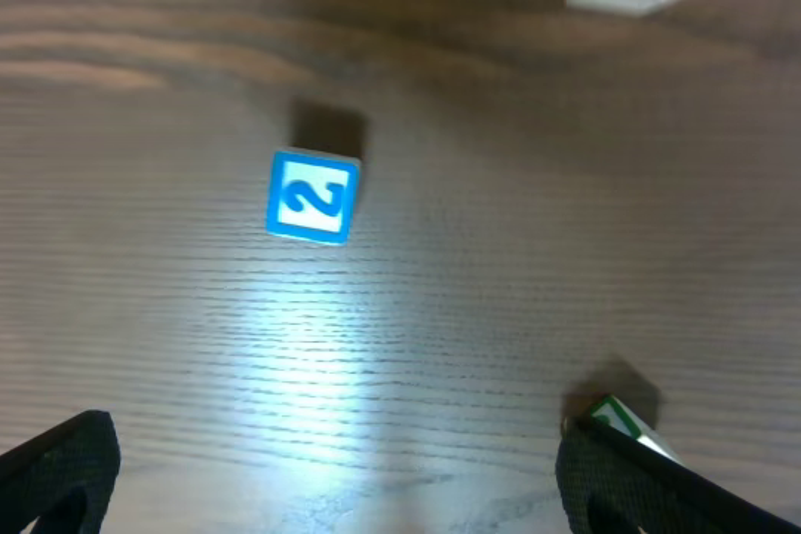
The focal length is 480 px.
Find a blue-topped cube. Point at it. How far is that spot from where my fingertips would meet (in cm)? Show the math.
Where the fingertips would meet: pixel (329, 438), depth ≈ 9.5 cm
Blue-topped cube: pixel (315, 178), depth ≈ 16.3 cm
Ahead = object depth - fingertip depth = 16.3 - 9.5 = 6.8 cm
Right of the fingertips ≈ -0.5 cm
Down from the fingertips ≈ -6.4 cm
Straight-line distance = √(ahead² + right² + down²) = √(6.8² + (-0.5)² + (-6.4)²) = 9.4 cm
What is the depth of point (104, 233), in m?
0.208
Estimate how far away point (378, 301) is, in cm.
20.7
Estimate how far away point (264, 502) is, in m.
0.244
